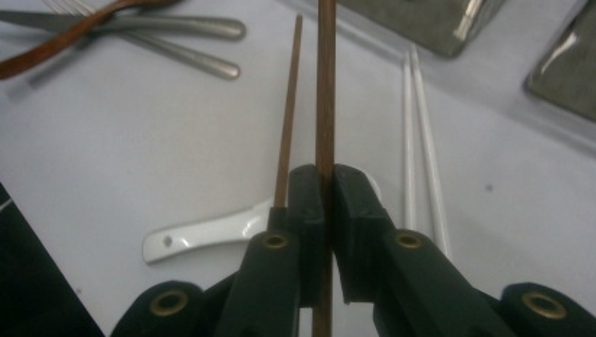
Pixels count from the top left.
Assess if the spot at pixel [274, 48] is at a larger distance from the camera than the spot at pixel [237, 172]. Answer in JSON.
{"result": true}

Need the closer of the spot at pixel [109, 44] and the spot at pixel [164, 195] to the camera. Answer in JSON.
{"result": "spot at pixel [164, 195]"}

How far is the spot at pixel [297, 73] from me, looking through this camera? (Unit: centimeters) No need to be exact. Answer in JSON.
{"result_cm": 22}

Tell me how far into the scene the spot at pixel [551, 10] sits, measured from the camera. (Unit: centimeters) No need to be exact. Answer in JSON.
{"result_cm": 22}

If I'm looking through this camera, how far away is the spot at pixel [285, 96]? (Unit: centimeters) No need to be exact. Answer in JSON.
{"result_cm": 22}

